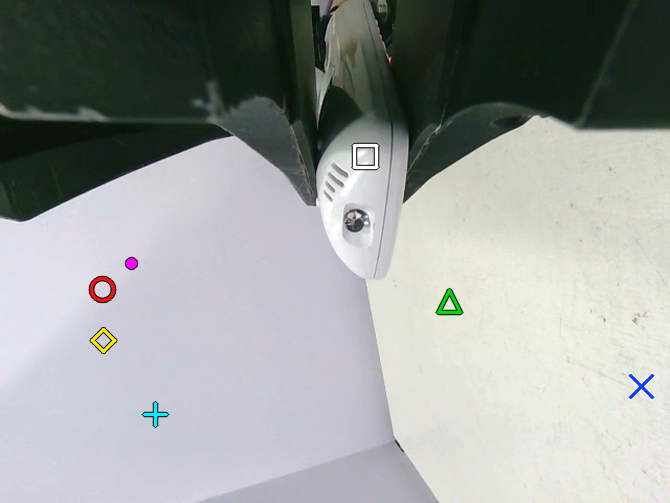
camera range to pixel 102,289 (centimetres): 78.1
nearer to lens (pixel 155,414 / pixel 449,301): pixel 449,301
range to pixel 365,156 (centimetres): 8.8
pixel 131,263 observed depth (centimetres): 78.9
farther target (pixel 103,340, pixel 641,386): pixel 103,340
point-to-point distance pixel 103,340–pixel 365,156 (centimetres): 86.0
